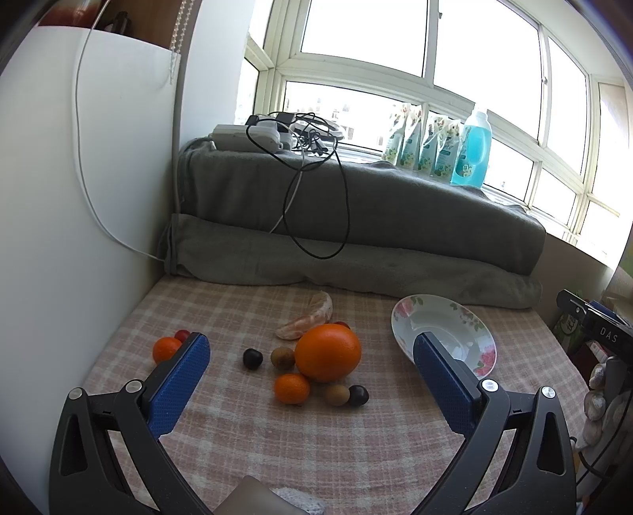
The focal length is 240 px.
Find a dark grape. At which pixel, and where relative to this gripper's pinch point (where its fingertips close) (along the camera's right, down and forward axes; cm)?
(252, 357), offset (-6.7, 7.3, 12.8)

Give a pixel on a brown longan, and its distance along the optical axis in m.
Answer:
(282, 357), 0.260 m

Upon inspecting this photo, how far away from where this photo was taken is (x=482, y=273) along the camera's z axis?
0.411 m

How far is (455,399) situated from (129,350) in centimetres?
33.8

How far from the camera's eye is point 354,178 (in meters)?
0.377

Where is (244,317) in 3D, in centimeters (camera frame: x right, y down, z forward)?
(-9.5, 7.6, 33.2)

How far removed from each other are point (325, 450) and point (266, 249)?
1.013 ft

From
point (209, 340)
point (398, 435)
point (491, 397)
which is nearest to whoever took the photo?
point (491, 397)

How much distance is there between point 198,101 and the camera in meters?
0.372

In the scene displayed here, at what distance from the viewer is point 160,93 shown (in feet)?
0.862

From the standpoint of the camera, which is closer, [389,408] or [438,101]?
[389,408]

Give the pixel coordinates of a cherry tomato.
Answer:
[182,335]

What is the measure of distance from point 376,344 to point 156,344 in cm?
28.3

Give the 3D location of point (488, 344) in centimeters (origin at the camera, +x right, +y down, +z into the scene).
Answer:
(27.3, 12.5, 28.5)

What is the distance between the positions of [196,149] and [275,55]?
2.784 feet

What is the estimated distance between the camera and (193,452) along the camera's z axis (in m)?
0.154

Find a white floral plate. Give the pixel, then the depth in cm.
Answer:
(404, 317), 33.7 cm

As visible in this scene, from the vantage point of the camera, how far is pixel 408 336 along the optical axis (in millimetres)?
321

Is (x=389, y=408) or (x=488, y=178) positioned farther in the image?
(x=488, y=178)

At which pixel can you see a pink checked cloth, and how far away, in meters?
(317, 456), 0.176 meters

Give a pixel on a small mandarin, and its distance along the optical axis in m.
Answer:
[165, 349], 0.220 m

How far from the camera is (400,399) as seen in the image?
24.2cm

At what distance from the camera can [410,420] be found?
0.702 feet
